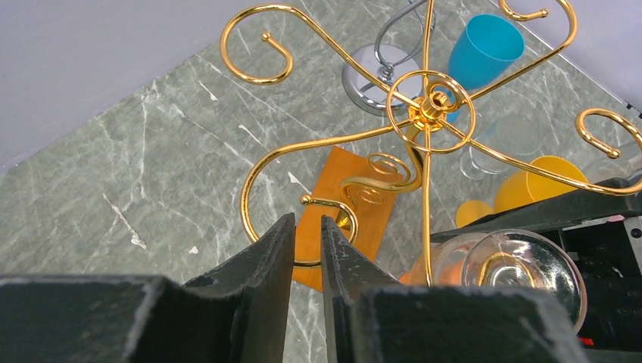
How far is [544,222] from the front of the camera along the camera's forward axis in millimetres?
212

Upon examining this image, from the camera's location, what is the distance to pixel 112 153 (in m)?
0.491

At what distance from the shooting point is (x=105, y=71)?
1.557ft

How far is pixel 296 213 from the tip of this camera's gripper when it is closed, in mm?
348

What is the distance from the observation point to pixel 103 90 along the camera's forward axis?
0.492m

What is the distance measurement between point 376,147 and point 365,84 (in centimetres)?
11.5

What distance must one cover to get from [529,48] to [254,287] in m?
0.814

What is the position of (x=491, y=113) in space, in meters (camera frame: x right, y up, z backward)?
(0.320, 0.132, -0.605)

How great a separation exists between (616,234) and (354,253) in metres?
0.211

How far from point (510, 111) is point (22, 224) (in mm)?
808

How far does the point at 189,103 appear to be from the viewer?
535 millimetres

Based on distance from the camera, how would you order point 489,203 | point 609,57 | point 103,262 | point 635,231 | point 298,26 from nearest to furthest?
1. point 635,231
2. point 103,262
3. point 489,203
4. point 298,26
5. point 609,57

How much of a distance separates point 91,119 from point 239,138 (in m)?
0.230

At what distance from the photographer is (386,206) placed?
0.504m

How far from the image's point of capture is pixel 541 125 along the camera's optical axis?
1.997 ft

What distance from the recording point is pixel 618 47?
0.644 meters

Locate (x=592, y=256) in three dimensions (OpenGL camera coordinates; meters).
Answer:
(0.184, -0.050, -0.219)

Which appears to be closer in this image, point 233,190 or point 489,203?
point 233,190

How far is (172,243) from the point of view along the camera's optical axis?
0.458m

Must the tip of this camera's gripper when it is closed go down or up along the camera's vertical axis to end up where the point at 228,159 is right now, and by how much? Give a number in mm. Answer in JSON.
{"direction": "up", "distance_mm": 56}

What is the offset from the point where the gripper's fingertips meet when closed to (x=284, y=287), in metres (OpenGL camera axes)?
(-0.006, -0.016, 0.043)

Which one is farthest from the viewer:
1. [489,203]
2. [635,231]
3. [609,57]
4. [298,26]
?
[609,57]

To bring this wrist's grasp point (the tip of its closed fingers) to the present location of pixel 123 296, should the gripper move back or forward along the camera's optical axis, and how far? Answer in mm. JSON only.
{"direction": "back", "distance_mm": 116}

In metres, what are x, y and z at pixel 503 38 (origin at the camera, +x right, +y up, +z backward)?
(0.267, 0.211, -0.471)

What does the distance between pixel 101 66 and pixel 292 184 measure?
32.3cm

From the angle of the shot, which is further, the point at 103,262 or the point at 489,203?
the point at 489,203

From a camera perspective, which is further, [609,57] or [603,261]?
[609,57]
